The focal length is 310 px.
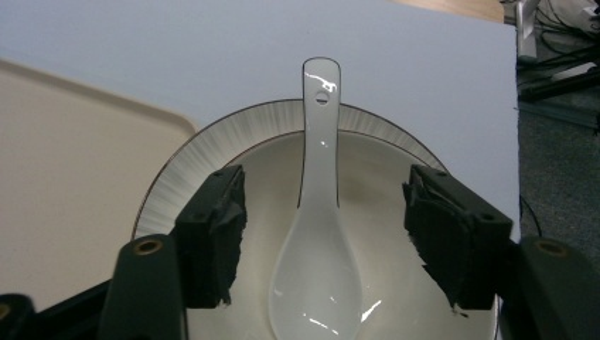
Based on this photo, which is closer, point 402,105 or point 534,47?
point 402,105

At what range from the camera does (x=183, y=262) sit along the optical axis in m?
0.071

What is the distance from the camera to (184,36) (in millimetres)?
300

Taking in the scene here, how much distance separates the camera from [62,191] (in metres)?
0.203

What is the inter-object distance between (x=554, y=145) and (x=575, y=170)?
11.7cm

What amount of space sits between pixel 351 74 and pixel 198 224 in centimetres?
23.7

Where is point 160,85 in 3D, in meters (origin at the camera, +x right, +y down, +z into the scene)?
(-0.119, -0.072, 0.263)

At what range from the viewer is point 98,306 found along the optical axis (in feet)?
0.206

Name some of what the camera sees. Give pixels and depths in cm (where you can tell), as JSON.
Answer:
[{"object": "white spoon", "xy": [319, 234]}, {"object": "bowl", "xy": [262, 121], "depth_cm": 21.1}]

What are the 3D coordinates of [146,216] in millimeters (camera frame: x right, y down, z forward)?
(-83, 25, 167)

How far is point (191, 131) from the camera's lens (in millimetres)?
225

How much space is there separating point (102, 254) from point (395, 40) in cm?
30.1

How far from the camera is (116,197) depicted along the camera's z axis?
0.202 m

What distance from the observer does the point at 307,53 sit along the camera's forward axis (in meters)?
0.289

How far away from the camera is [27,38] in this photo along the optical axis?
29.4 centimetres

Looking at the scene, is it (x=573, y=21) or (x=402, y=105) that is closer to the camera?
(x=402, y=105)

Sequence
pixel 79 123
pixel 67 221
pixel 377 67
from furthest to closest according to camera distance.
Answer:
pixel 377 67 → pixel 79 123 → pixel 67 221

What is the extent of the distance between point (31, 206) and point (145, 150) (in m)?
0.076
